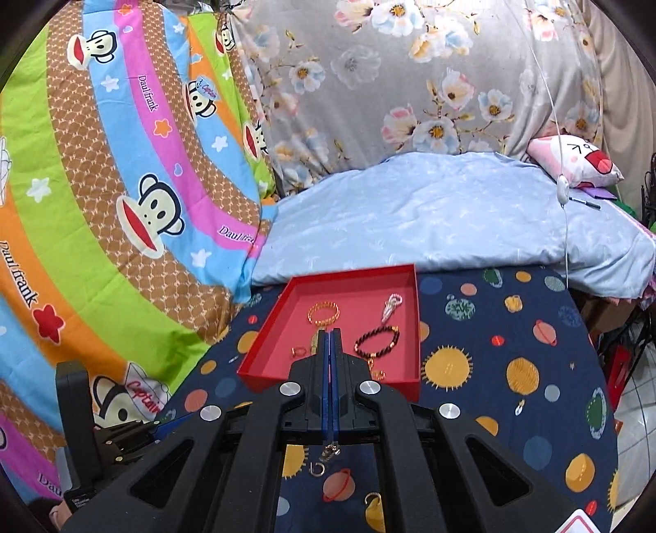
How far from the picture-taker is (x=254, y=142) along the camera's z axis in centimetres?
96.0

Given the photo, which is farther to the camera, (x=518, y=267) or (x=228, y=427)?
(x=518, y=267)

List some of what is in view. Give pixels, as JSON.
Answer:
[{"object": "tray", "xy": [406, 388]}]

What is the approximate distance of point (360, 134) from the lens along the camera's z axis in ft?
3.410

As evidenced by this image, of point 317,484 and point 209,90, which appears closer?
point 317,484

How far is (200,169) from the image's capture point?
27.20 inches

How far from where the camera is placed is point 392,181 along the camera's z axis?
0.969 meters

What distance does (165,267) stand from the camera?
49.3 centimetres

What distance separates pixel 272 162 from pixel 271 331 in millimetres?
923

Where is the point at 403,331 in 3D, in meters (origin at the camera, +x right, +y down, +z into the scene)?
(0.112, 0.084, 0.368)

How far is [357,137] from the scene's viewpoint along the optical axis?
3.457 ft

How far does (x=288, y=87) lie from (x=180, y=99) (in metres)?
0.525

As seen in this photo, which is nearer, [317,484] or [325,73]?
[317,484]

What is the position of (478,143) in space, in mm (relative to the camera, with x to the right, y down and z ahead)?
(685, -607, 904)

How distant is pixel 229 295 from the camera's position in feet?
1.720

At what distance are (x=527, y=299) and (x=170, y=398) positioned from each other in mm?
651

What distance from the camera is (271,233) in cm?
77.8

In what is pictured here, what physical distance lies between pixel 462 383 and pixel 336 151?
113.9 cm
